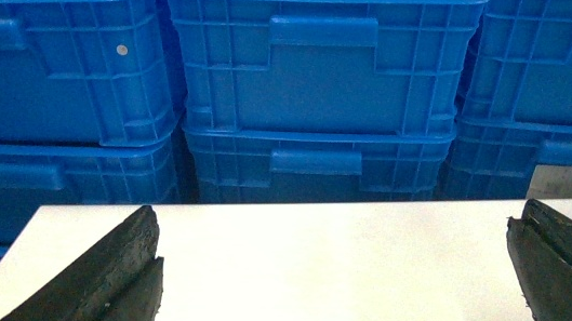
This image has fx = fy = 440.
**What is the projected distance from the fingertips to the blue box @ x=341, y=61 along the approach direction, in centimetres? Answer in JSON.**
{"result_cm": 33.3}

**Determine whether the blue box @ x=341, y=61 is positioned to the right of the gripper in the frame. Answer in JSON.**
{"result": true}

